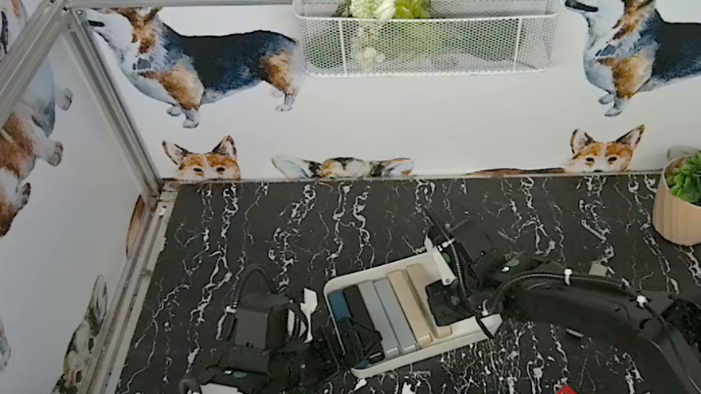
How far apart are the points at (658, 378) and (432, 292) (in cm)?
39.7
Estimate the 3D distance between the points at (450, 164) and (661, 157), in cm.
44.9
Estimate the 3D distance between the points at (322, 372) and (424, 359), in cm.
23.4
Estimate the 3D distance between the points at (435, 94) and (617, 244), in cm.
45.0
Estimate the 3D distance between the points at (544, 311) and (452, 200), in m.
0.569
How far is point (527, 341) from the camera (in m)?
1.002
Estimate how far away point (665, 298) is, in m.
0.575
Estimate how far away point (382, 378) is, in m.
0.958
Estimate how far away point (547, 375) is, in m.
0.959
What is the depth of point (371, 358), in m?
0.954
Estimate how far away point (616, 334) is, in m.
0.580
